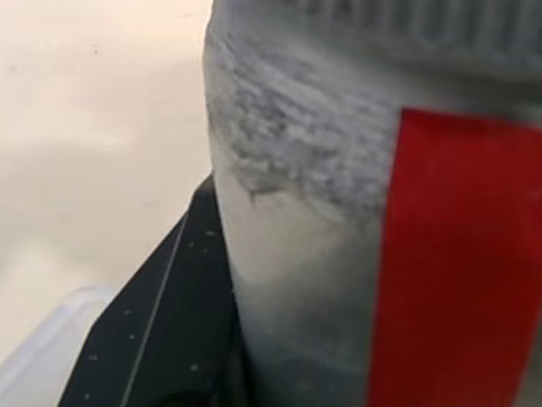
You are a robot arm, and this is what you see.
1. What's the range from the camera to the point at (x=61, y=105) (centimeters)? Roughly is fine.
34 cm.
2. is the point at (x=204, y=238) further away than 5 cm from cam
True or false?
True.
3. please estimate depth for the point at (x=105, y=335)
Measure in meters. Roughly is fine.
0.07 m.
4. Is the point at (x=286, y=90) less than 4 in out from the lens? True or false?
True.
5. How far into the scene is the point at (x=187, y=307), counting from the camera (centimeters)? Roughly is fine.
7 cm.
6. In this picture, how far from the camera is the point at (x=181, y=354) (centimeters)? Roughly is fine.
6 cm.
